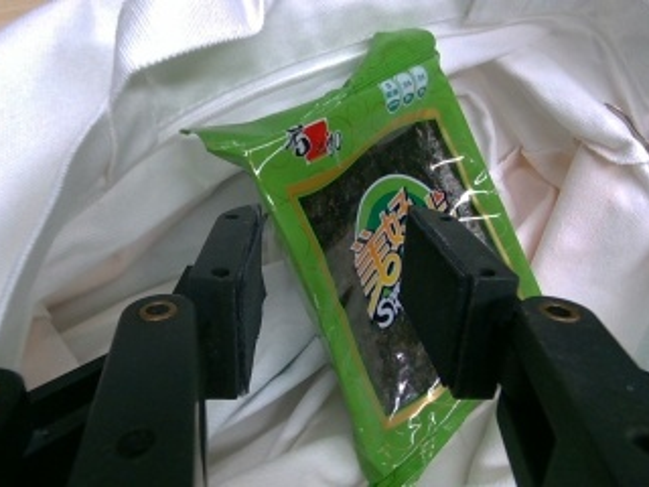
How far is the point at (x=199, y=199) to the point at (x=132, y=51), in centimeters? Just about 8.7 cm.
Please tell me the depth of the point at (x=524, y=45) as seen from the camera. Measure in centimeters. I'd say 20.9 cm.
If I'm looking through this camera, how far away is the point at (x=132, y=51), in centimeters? It's roughly 10.2 cm from the lens.
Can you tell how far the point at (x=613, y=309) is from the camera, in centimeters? Close to 20.3 cm.
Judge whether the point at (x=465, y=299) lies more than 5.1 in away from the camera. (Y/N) N.
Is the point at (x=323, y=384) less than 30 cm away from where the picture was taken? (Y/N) Y.
